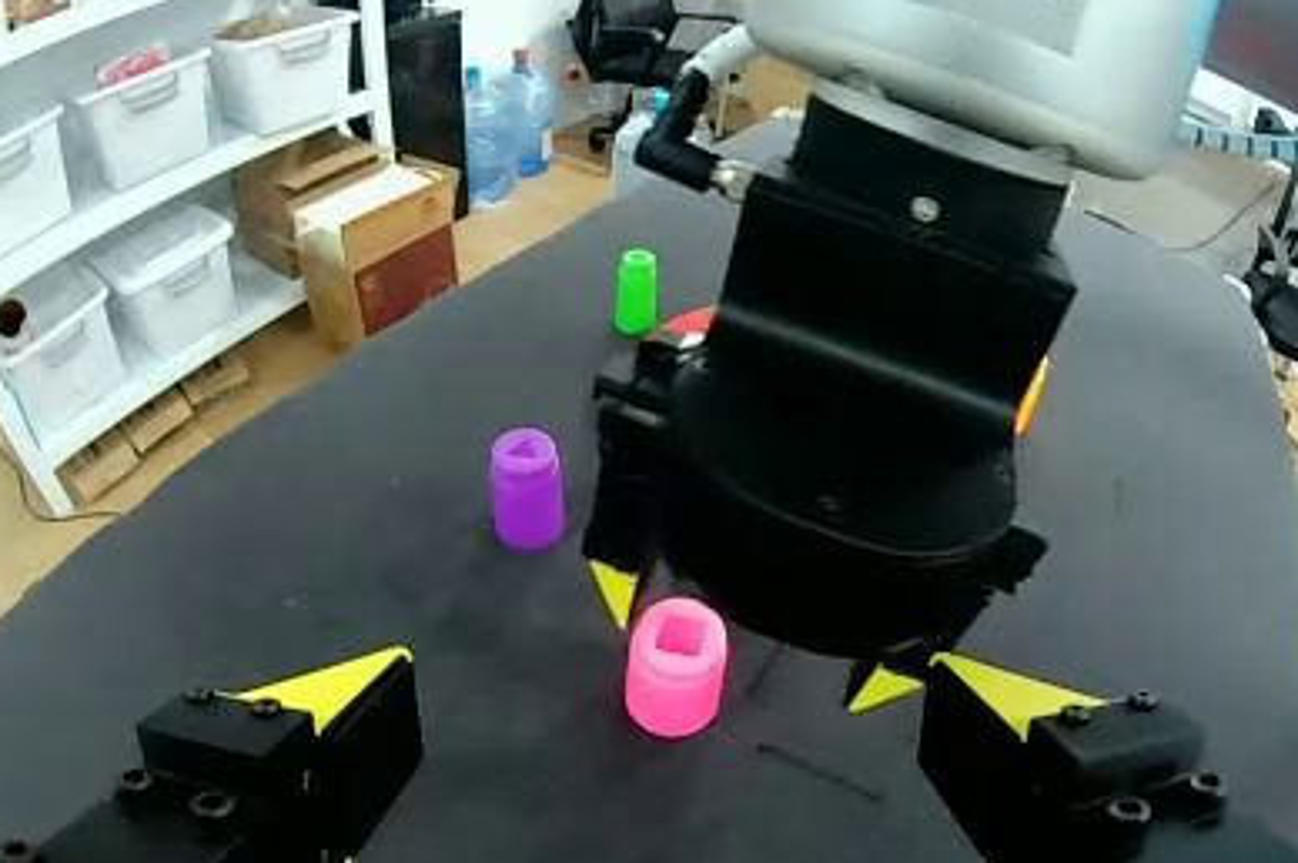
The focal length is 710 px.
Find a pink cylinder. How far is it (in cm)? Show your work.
Pixel: (677, 643)
Edge pixels: (627, 662), (723, 674)
Apparent size = sqrt((723 - 627)^2 + (674 - 662)^2) = 97 px
Real size: about 3.6 cm
Distance = focal length * real size / apparent size = 710 * 3.6 / 97 = 26.4 cm
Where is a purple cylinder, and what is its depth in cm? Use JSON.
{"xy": [523, 459], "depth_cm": 32.2}
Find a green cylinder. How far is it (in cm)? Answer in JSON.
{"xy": [640, 269], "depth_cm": 48.1}
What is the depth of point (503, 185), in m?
2.453
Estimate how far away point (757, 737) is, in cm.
27.7
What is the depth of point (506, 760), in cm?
25.8
